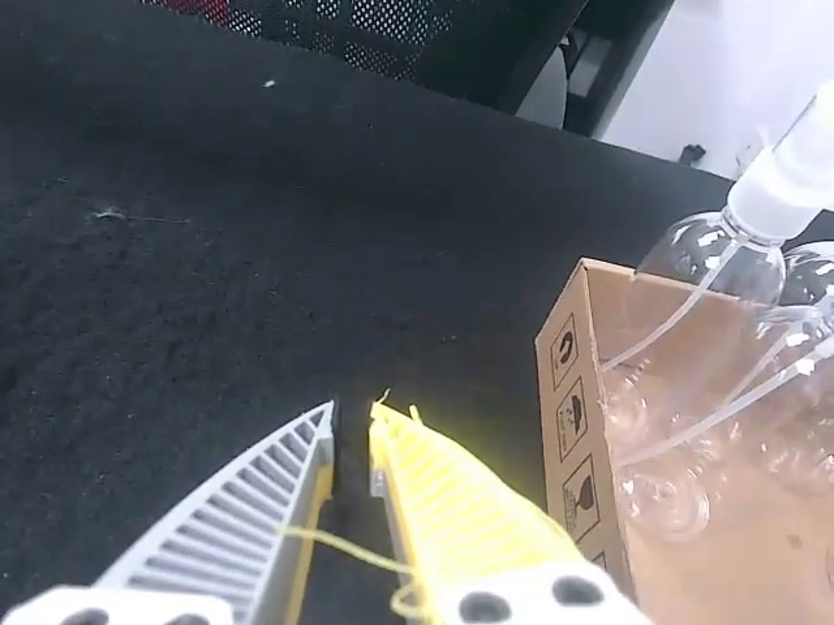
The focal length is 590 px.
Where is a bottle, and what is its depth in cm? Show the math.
Location: (725, 253)
Opposite edges: (665, 234), (778, 298)
Span in the image = sqrt((778 - 665)^2 + (298 - 234)^2) = 130 px
Physical span ≈ 4.1 cm
Distance from the camera = focal length * physical span / span in the image = 590 * 4.1 / 130 = 18.6 cm
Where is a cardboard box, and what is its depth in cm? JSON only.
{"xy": [760, 565], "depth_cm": 22.4}
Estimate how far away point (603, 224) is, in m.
0.34
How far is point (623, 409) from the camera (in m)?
0.26
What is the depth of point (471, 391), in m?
0.24
